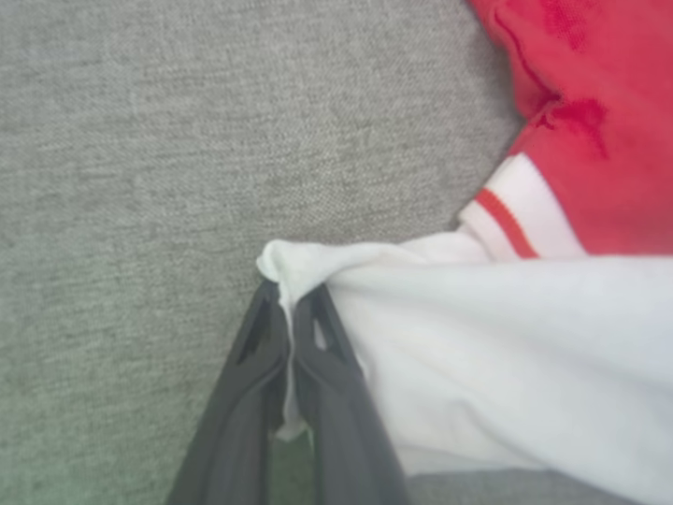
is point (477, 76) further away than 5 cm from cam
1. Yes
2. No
1.
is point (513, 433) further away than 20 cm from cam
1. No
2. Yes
1.
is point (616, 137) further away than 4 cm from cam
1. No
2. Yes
2.
